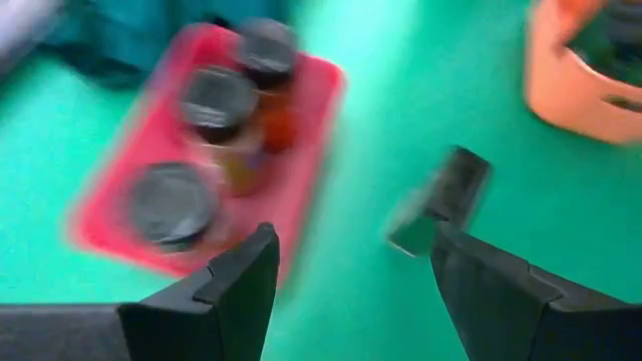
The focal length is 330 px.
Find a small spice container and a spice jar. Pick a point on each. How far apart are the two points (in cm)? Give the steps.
Small spice container: at (222, 98), depth ~ 18.4 cm
Spice jar: at (177, 215), depth ~ 15.6 cm
Difference in the image plane ~ 6.5 cm
Depth difference = 18.4 - 15.6 = 2.8 cm
Distance = sqrt(difference in the image plane**2 + depth difference**2) = sqrt(6.5**2 + 2.8**2) = 7.1 cm
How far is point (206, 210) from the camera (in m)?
0.160
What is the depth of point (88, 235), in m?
0.195
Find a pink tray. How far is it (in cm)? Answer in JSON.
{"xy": [154, 144], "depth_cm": 24.0}
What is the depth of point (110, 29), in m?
0.270
